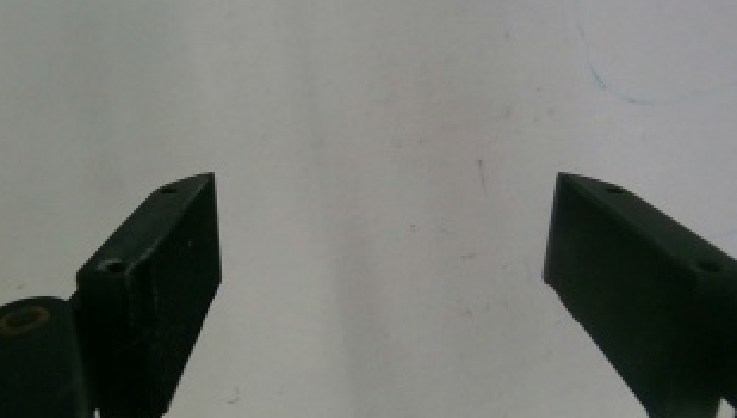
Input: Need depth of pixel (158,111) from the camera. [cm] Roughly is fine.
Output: 23cm.
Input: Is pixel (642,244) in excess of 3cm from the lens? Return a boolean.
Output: True
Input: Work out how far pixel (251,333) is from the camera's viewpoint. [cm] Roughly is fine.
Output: Around 24cm.
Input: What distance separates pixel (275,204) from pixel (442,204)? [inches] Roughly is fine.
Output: Roughly 3in.
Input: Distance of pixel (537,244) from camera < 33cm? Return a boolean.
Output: True
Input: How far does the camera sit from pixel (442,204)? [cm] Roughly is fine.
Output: 25cm from the camera.
